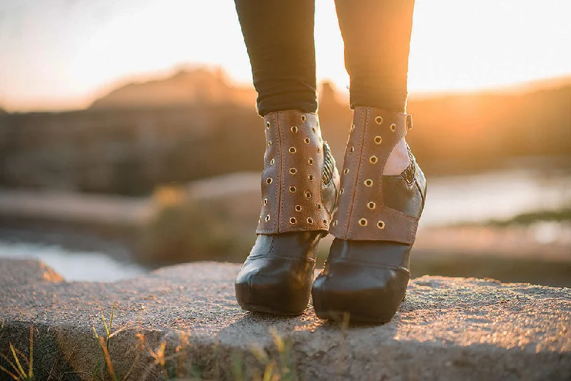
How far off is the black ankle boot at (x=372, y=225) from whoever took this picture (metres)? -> 0.814 metres
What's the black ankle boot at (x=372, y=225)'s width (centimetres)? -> 8.7 centimetres
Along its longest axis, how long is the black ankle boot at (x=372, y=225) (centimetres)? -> 22.5 centimetres
